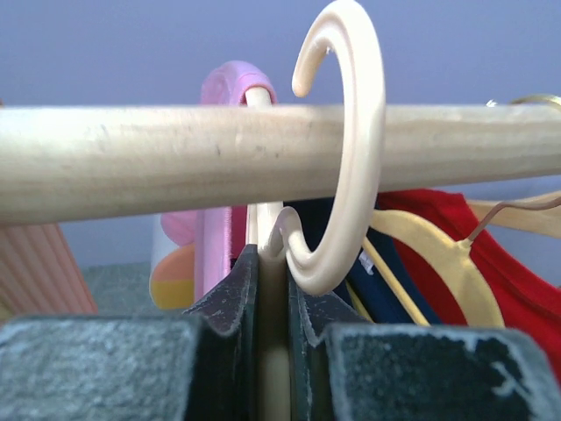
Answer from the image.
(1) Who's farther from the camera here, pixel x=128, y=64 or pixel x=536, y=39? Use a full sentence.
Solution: Between pixel x=128, y=64 and pixel x=536, y=39, the object deeper in the scene is pixel x=536, y=39.
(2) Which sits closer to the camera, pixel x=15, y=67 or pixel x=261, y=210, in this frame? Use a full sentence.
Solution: In the comparison between pixel x=15, y=67 and pixel x=261, y=210, the closer to the camera is pixel x=261, y=210.
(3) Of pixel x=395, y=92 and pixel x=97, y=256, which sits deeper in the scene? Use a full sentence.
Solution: As for pixel x=395, y=92 and pixel x=97, y=256, the farther away is pixel x=97, y=256.
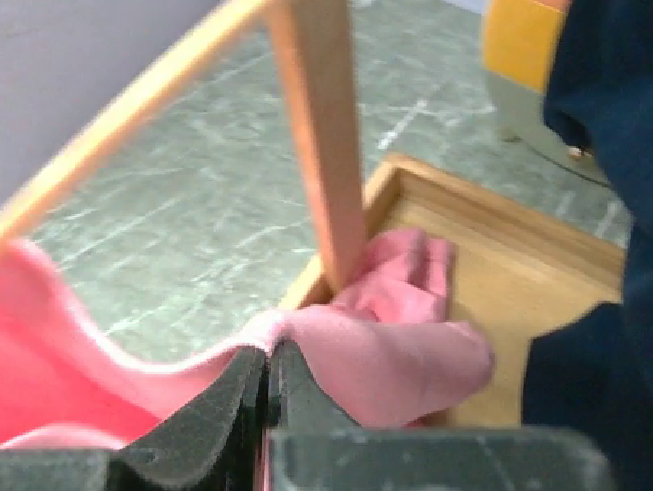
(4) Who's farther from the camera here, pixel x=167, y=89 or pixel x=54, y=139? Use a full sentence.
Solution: Between pixel x=167, y=89 and pixel x=54, y=139, the object deeper in the scene is pixel x=54, y=139.
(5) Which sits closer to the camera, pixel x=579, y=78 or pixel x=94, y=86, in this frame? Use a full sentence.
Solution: In the comparison between pixel x=579, y=78 and pixel x=94, y=86, the closer to the camera is pixel x=579, y=78.
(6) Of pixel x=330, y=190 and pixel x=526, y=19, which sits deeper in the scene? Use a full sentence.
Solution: As for pixel x=330, y=190 and pixel x=526, y=19, the farther away is pixel x=526, y=19.
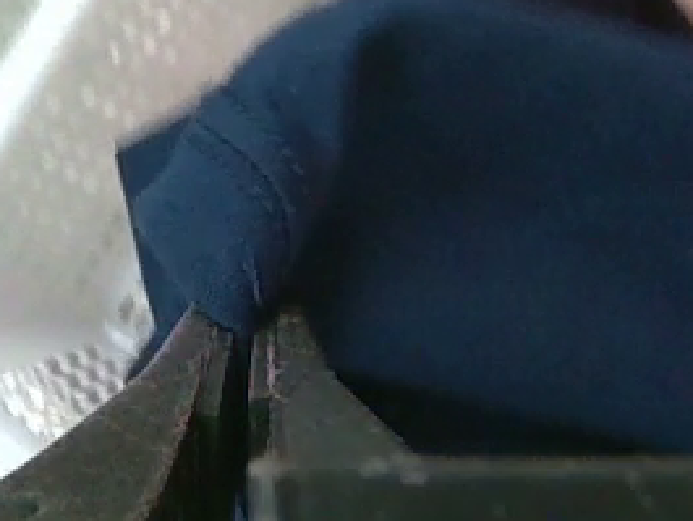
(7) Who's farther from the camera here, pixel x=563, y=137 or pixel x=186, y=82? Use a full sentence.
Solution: Between pixel x=563, y=137 and pixel x=186, y=82, the object deeper in the scene is pixel x=186, y=82.
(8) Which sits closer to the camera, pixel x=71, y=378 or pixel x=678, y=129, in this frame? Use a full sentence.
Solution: In the comparison between pixel x=71, y=378 and pixel x=678, y=129, the closer to the camera is pixel x=678, y=129.
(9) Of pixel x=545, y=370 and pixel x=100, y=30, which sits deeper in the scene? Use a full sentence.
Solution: As for pixel x=545, y=370 and pixel x=100, y=30, the farther away is pixel x=100, y=30.
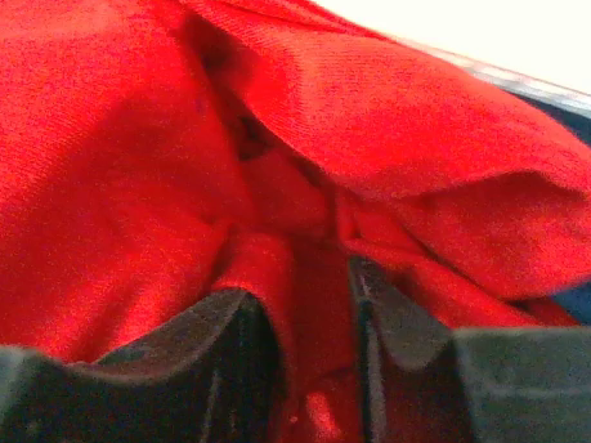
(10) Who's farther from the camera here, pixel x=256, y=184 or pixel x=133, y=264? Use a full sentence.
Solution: Between pixel x=256, y=184 and pixel x=133, y=264, the object deeper in the scene is pixel x=256, y=184.
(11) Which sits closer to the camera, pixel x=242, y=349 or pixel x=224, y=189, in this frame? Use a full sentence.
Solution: In the comparison between pixel x=242, y=349 and pixel x=224, y=189, the closer to the camera is pixel x=242, y=349.
